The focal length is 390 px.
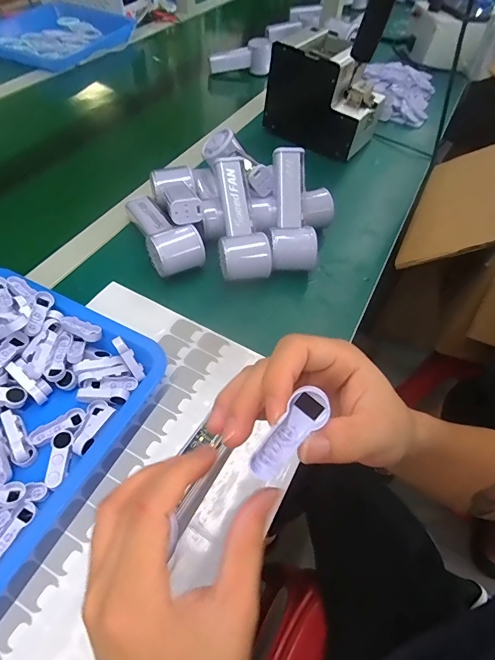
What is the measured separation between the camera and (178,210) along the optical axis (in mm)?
468

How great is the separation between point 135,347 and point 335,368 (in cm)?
24.9

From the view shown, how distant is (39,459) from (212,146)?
470mm

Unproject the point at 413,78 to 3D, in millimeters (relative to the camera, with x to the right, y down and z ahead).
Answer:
(386, -585, 908)

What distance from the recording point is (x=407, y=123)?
0.812 m

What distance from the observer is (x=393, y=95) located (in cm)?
81.5

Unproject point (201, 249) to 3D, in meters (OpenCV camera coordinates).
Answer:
(-0.057, -0.099, 0.478)

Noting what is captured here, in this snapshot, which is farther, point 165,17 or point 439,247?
point 165,17

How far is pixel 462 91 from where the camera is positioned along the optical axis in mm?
942

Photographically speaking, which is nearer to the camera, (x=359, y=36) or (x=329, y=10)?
(x=359, y=36)

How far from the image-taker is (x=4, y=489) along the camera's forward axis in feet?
1.055

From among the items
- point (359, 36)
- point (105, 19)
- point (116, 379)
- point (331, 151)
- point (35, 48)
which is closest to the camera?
point (116, 379)

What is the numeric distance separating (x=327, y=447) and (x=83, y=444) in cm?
25.1

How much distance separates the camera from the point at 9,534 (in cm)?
31.0

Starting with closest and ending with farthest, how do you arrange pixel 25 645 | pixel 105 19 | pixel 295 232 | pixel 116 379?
pixel 25 645
pixel 116 379
pixel 295 232
pixel 105 19

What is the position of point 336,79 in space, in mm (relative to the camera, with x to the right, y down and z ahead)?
(141, -398, 621)

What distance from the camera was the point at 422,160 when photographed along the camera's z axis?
732 millimetres

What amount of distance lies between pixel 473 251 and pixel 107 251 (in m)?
0.574

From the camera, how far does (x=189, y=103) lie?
4.532ft

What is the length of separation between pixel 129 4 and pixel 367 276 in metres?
1.006

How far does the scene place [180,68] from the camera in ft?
4.085

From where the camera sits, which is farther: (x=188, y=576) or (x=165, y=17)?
(x=165, y=17)

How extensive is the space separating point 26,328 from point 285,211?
32.6cm
